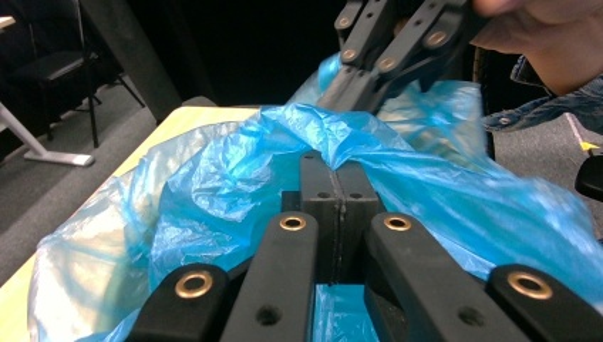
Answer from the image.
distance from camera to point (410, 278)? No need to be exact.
Roughly 6 centimetres from the viewpoint.
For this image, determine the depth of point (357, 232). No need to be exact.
Depth: 9 centimetres.
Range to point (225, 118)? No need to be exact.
The depth is 62 centimetres.
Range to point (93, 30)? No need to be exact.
The camera is 179 centimetres from point (93, 30).
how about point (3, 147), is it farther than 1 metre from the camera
yep
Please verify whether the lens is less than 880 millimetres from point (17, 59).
nope
